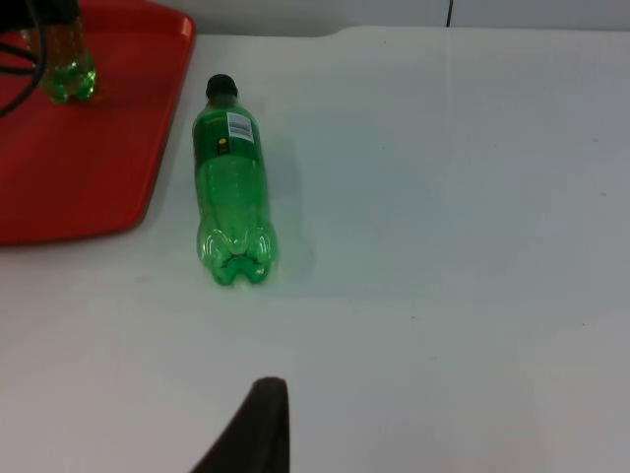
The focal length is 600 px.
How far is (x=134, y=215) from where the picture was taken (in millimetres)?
518

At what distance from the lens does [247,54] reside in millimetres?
693

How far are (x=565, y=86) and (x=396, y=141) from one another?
0.20 metres

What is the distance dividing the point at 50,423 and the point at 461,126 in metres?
0.45

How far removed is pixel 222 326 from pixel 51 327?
0.13 m

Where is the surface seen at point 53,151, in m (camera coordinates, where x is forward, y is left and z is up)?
(0.589, 0.253, 0.100)

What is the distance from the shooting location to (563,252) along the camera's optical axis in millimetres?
494

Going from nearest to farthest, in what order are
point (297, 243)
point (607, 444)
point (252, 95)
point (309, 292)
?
point (607, 444) → point (309, 292) → point (297, 243) → point (252, 95)

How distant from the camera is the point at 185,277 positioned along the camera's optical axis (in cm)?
48.9

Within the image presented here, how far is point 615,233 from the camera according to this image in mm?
506

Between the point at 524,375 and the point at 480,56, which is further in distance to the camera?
the point at 480,56

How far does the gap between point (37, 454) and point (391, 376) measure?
0.24 metres

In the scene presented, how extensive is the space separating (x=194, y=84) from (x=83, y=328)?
31.6cm

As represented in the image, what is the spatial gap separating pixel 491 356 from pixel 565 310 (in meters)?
0.07

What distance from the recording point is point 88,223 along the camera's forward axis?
1.724 ft

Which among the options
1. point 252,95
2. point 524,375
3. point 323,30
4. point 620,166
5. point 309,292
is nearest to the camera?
point 524,375

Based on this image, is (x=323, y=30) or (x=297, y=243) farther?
(x=323, y=30)

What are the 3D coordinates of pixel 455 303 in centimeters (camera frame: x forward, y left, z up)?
(46.5, -10.9, -3.8)

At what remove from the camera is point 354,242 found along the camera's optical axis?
1.664ft

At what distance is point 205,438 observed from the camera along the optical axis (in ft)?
1.32

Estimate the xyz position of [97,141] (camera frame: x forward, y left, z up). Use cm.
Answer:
(59.6, 21.3, 11.1)

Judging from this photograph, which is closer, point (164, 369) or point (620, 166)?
point (164, 369)

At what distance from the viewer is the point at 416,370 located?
42.9cm
